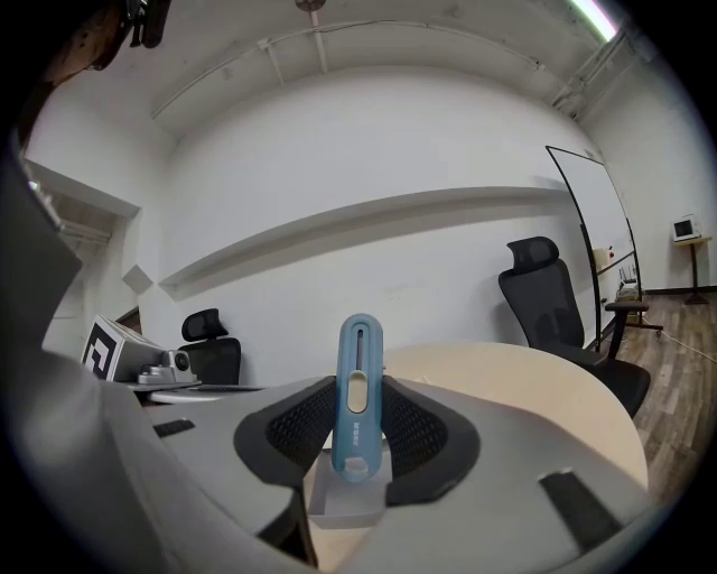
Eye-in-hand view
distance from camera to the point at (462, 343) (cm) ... 67.1
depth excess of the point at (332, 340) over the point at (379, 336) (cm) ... 76.0
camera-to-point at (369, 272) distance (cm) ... 87.3
